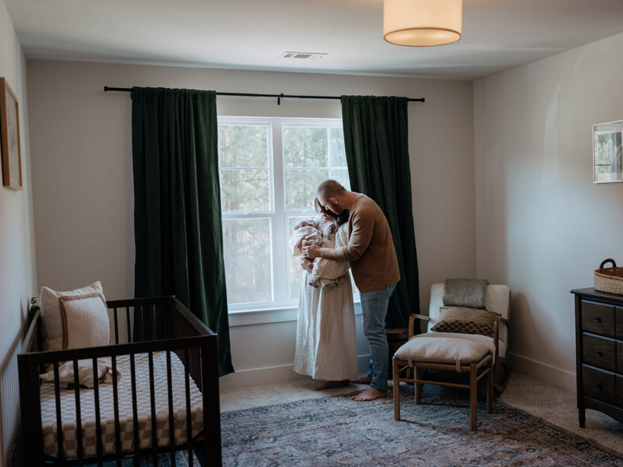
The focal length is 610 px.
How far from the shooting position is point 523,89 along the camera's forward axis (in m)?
4.65

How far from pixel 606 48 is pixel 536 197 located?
45.4 inches

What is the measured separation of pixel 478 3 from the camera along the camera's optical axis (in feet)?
10.2

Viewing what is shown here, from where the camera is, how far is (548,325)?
4480mm

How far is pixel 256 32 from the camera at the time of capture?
3.62 metres

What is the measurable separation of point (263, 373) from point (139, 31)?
8.46 feet

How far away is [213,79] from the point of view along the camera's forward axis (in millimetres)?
4547

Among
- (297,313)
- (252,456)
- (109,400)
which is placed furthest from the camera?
(297,313)

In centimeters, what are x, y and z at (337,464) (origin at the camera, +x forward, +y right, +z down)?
(320, 14, 121)

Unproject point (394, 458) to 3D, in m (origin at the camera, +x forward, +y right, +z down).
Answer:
(3.24, 0.44, 1.19)

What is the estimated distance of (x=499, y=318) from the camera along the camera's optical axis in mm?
4332

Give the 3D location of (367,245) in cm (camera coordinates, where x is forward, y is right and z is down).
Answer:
(421, 39, 9)

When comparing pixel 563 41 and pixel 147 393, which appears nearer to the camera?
pixel 147 393

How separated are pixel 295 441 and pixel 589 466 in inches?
61.8

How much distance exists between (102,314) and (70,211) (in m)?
1.25

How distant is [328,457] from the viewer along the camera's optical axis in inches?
130

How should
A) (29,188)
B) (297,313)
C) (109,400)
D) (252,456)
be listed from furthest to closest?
(297,313)
(29,188)
(252,456)
(109,400)

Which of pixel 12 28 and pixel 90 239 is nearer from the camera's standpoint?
pixel 12 28

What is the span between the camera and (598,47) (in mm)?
3955

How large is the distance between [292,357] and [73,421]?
2.47 m

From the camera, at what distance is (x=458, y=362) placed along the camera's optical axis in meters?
3.61

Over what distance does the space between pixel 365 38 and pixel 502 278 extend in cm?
233

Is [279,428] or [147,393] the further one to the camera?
[279,428]
